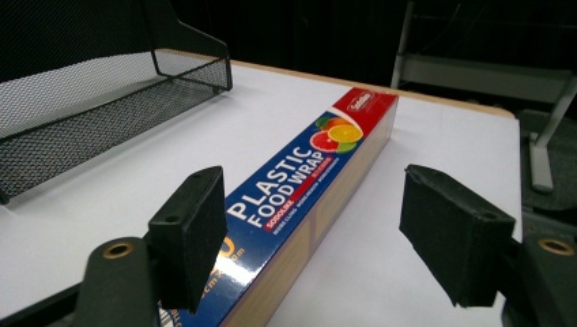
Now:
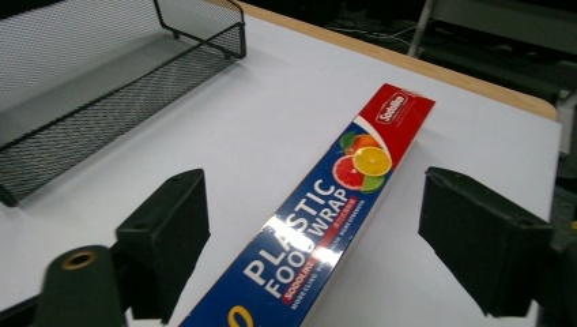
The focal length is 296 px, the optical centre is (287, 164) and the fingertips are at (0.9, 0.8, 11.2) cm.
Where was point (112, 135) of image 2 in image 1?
[108, 144]
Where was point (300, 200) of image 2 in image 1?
[280, 161]
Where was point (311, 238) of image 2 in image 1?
[291, 185]
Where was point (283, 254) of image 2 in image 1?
[264, 197]
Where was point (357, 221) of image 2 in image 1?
[333, 172]
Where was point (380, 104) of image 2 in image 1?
[350, 99]
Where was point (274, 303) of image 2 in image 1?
[255, 231]
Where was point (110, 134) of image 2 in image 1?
[107, 142]
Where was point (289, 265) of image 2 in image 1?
[270, 204]
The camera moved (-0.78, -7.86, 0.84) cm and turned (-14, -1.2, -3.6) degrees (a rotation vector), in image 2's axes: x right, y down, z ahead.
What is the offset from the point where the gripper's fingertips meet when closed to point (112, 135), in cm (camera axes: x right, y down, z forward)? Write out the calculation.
Match in image 1: (108, 144)
Lens distortion: small
With the camera's turn undone = (108, 144) rotated by (14, 1.2, 3.6) degrees = (111, 58)
Parallax in y = 58 - 135 = -77 px
Pixels from centre = 58 - 164 = -106 px
Depth = (focal length * move down - pixels from centre * move ahead) / parallax = (296 * (-7.86) - (-106) * 0.84) / (-77) = (-2326.56 - (-89.04)) / (-77) = -2237.52 / (-77) = 29.1 cm
Right of the camera = (x - centre x) * depth / focal length = (112 - 287) * 29.1 / 296 = -17.2 cm
Down from the camera = (y - centre y) * depth / focal length = (135 - 164) * 29.1 / 296 = -2.9 cm
From the fingertips = (right, down, depth) - fingertips = (-17.2, -2.9, 29.1) - (0.9, 0.8, 11.2) = (-18.1, -3.7, 17.9) cm
Would closing now pinch that exact spot? no
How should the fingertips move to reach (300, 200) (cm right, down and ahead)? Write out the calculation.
Match in image 1: (280, 161)
Lens distortion: small
With the camera's turn undone = (280, 161) rotated by (14, 1.2, 3.6) degrees = (289, 87)
Parallax in y = 87 - 200 = -113 px
Pixels from centre = 87 - 164 = -77 px
Depth = (focal length * move down - pixels from centre * move ahead) / parallax = (296 * (-7.86) - (-77) * 0.84) / (-113) = (-2326.56 - (-64.68)) / (-113) = -2261.88 / (-113) = 20.0 cm
Right of the camera = (x - centre x) * depth / focal length = (300 - 287) * 20.0 / 296 = 0.9 cm
Down from the camera = (y - centre y) * depth / focal length = (200 - 164) * 20.0 / 296 = 2.4 cm
From the fingertips = (right, down, depth) - fingertips = (0.9, 2.4, 20.0) - (0.9, 0.8, 11.2) = (0.0, 1.6, 8.8) cm
Would closing now pinch that exact spot? no
